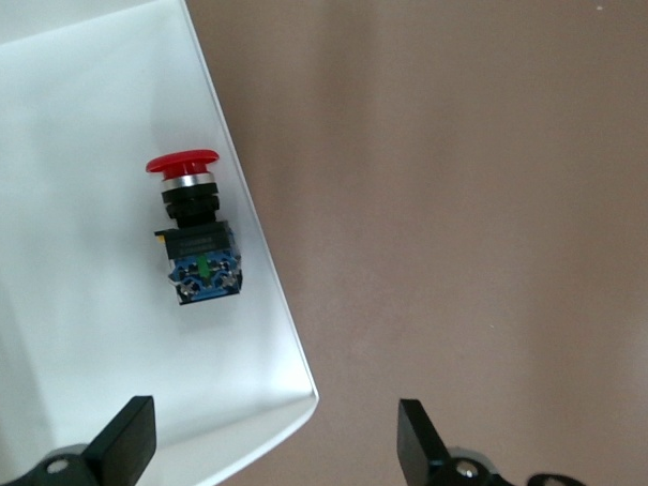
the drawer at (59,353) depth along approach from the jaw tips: 81 millimetres
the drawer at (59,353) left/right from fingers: Left: 136 millimetres
